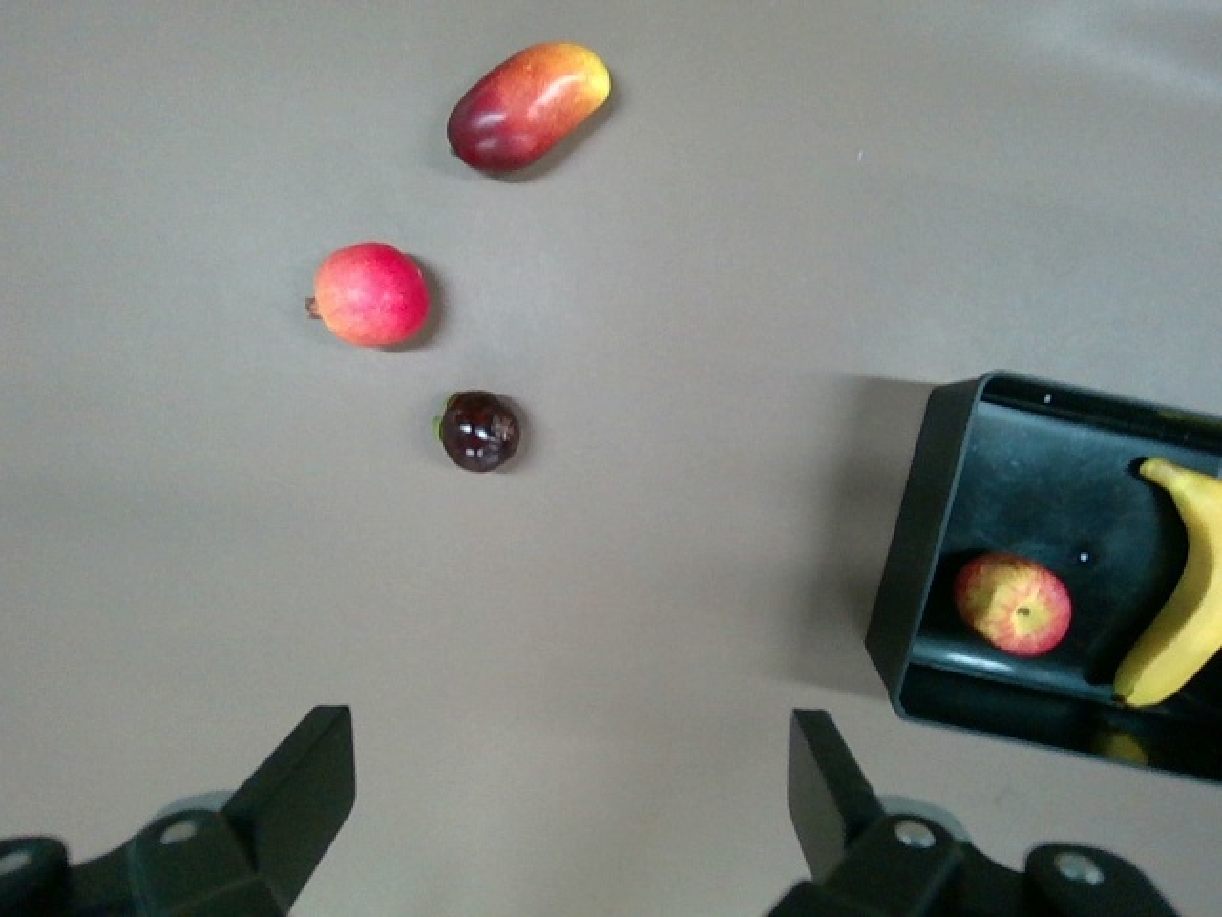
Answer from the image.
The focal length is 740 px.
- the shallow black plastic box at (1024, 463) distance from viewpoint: 0.577 m
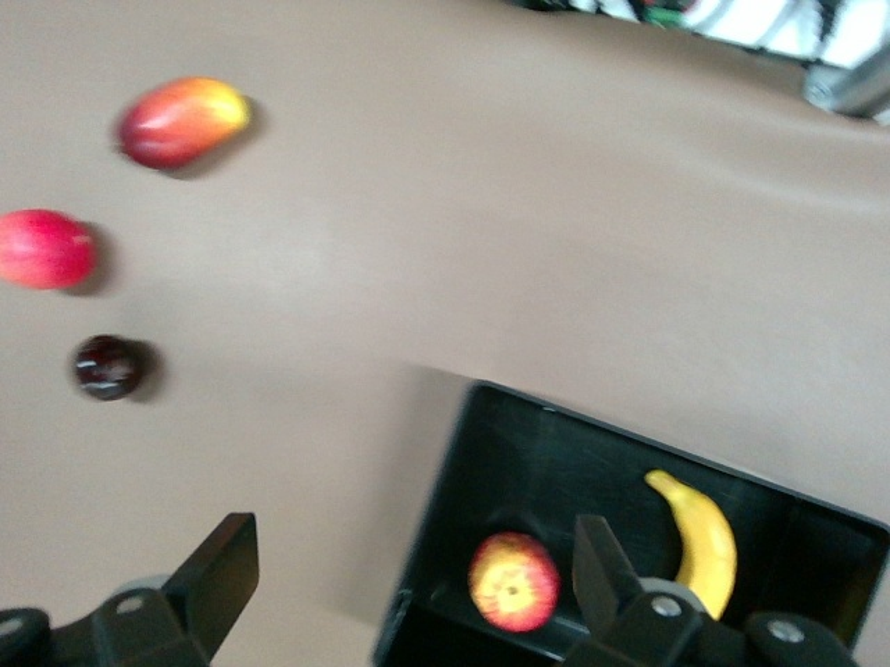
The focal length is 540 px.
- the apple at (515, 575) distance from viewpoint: 0.431 m
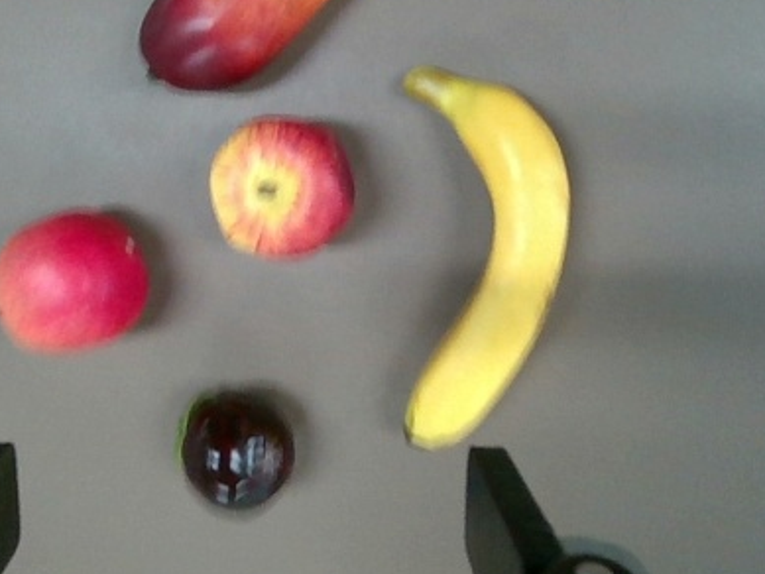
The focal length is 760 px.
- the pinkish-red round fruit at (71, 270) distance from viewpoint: 0.379 m
